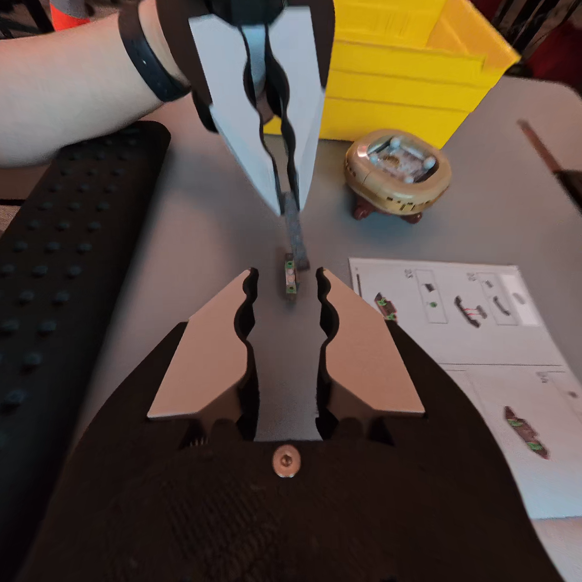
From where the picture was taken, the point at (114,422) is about 6.1 centimetres away.
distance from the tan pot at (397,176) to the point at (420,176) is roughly 2.5 centimetres
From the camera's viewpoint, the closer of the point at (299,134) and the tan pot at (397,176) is the point at (299,134).
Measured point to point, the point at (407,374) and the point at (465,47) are 43.7 centimetres apart.
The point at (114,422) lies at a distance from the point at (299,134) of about 14.8 centimetres.
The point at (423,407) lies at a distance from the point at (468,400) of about 1.3 centimetres.
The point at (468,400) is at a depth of 6.6 centimetres.
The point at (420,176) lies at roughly 23.4 centimetres from the camera.
